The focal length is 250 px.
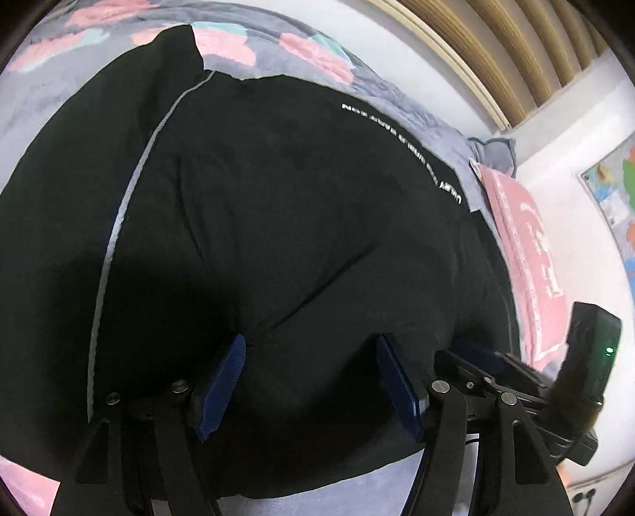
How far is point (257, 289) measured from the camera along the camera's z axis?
0.105 m

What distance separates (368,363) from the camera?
114mm

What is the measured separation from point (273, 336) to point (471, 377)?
14.2cm

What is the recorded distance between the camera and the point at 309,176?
13.3 cm

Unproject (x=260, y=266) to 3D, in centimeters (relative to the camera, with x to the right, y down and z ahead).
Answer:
(-2.5, 0.4, 10.8)

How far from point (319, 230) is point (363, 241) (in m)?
0.028

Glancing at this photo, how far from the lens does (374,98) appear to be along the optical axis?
51.8cm

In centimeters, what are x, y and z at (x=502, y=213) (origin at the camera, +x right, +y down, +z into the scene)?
(58.9, -15.2, 62.5)

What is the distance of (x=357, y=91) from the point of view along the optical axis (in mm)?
501

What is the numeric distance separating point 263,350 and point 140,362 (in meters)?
0.054

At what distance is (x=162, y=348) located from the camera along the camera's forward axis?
0.080 metres

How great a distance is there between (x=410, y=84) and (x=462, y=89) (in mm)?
211

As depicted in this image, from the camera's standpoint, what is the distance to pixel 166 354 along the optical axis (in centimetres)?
8.0

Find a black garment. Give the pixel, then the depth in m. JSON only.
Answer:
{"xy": [277, 221], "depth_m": 0.118}

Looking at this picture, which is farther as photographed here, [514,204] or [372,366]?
[514,204]

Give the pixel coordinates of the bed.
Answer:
(358, 487)

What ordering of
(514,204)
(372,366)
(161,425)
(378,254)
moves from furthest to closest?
1. (514,204)
2. (378,254)
3. (372,366)
4. (161,425)

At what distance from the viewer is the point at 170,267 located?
8.9 cm

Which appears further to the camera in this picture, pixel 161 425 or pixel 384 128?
pixel 384 128
